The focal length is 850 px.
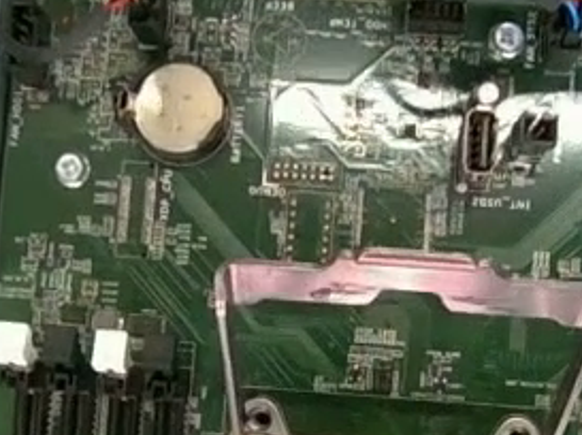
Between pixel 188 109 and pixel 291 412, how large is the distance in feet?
0.227

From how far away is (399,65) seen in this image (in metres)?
0.194

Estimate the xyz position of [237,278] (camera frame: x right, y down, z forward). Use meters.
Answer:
(-0.008, 0.010, 0.131)

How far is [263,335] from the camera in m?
0.184

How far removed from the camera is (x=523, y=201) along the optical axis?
0.610 feet

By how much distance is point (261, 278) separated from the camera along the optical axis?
0.130m

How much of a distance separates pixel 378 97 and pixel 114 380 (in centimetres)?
8.4

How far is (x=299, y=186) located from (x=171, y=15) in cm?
4.9

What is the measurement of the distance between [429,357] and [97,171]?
0.277 ft

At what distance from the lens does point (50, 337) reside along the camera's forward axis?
17.0 cm

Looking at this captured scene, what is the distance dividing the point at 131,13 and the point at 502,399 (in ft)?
0.373

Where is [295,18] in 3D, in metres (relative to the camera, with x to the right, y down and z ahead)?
(0.001, -0.044, 0.198)

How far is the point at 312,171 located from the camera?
0.190 m

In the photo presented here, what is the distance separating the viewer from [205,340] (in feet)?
0.607

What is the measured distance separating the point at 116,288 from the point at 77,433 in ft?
0.107

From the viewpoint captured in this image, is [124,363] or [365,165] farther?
[365,165]

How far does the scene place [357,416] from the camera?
0.179 m

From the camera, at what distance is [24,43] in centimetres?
19.2

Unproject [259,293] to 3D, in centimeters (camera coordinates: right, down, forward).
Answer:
(-0.5, 1.2, 13.0)

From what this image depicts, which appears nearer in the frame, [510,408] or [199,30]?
[510,408]
